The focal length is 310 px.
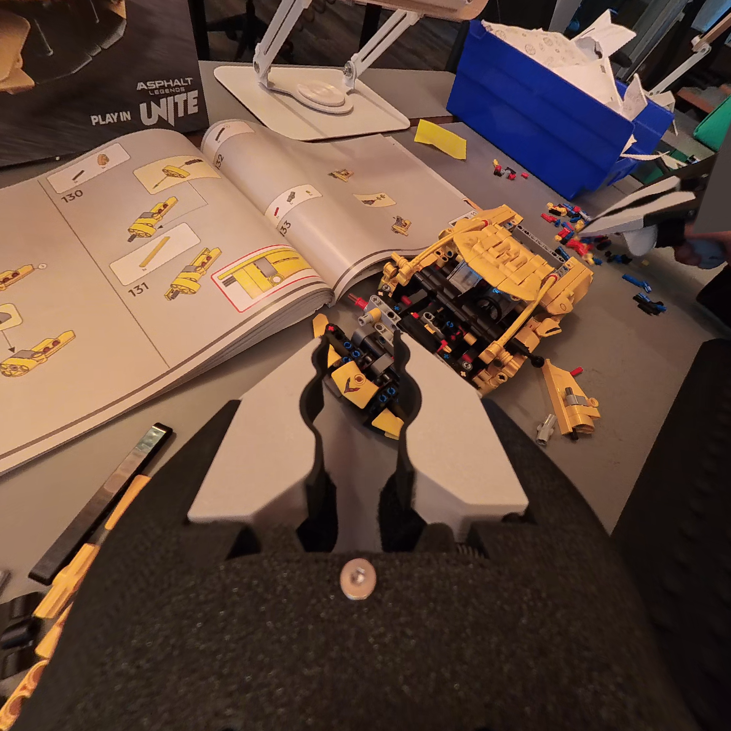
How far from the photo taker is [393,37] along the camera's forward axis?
0.372 m

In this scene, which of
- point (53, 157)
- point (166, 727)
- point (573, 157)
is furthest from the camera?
point (573, 157)

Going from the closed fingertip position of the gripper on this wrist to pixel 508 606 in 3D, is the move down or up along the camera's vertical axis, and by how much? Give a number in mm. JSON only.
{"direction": "down", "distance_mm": 51}

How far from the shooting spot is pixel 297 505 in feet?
0.226

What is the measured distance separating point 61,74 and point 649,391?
0.527 m

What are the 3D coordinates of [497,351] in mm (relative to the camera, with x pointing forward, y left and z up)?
(192, -82, 8)

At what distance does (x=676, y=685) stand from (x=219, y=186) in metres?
0.391

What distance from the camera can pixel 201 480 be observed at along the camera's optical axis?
69 millimetres

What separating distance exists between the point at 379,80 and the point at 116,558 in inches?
26.82

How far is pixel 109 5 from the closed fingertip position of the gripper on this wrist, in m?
0.294

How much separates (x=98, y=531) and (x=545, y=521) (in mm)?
176

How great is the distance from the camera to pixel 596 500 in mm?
210

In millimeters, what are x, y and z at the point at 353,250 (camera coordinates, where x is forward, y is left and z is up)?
(230, 9, 86)

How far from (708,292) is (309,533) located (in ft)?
1.752

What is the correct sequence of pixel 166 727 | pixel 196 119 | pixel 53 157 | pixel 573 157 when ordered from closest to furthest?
pixel 166 727 → pixel 53 157 → pixel 196 119 → pixel 573 157

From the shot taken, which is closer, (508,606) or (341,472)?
(508,606)

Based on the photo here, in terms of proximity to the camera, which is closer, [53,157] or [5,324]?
[5,324]

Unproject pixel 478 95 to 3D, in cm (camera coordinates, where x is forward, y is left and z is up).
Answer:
(47.4, -17.4, 41.7)

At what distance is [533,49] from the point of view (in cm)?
45.8

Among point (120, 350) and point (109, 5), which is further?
point (109, 5)

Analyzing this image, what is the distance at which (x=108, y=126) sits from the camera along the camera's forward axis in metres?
0.246

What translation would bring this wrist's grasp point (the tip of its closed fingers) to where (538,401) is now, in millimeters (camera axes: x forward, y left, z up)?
(90, -137, -43)

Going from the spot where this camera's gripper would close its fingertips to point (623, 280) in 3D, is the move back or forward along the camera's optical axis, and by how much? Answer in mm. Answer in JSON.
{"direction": "forward", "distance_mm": 226}

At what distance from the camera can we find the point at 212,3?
2.044m

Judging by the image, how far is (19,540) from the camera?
12.9 cm

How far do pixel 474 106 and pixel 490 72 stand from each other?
0.144ft

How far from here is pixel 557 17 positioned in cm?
366.1
